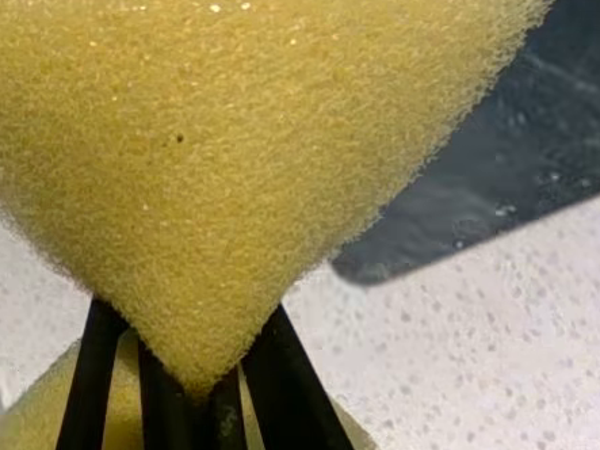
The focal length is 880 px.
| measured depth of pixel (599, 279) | 39.1 centimetres |
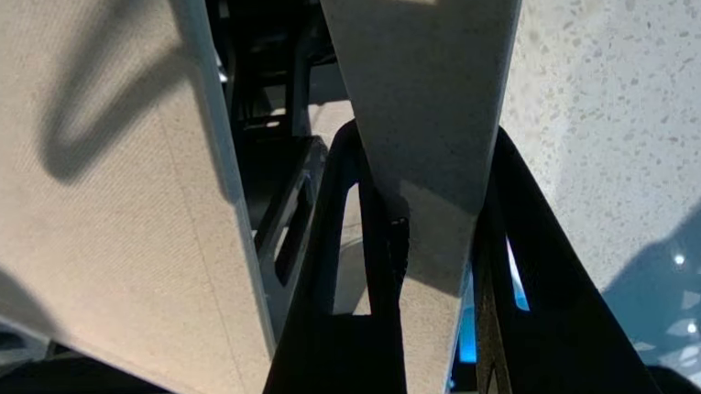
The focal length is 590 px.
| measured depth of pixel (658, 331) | 41.1 centimetres |
